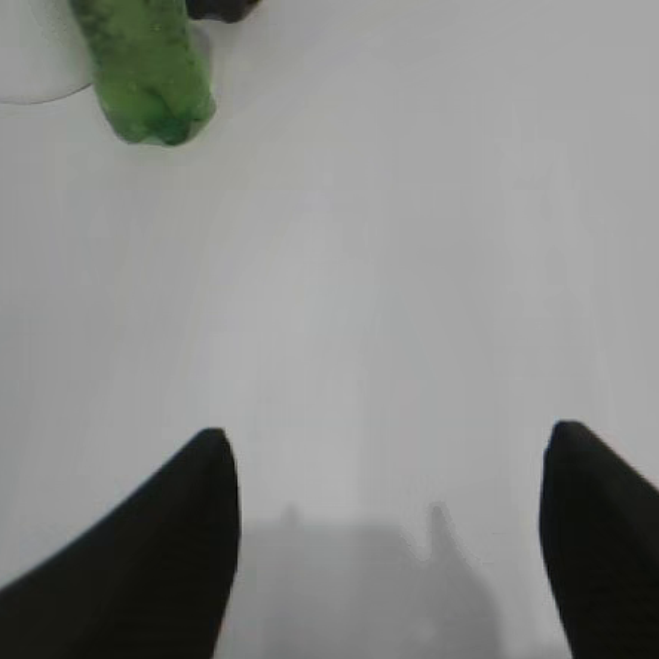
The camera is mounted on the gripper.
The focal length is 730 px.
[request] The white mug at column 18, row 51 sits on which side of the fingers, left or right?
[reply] Left.
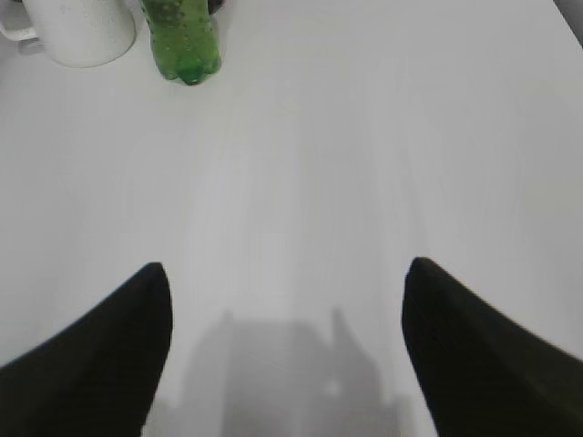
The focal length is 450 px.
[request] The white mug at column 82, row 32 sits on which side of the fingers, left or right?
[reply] Left.
